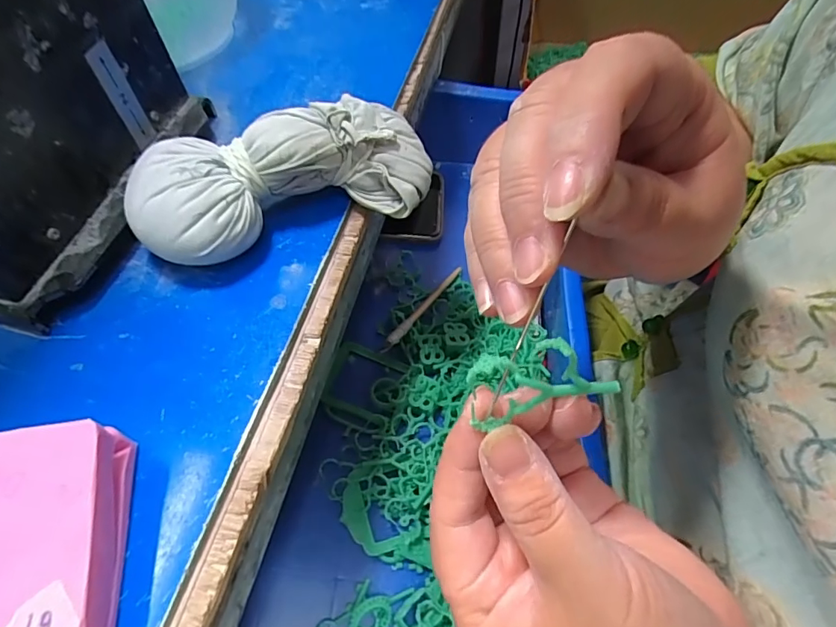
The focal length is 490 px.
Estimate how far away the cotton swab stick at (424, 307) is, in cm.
37.0
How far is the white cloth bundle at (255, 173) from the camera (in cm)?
23.4
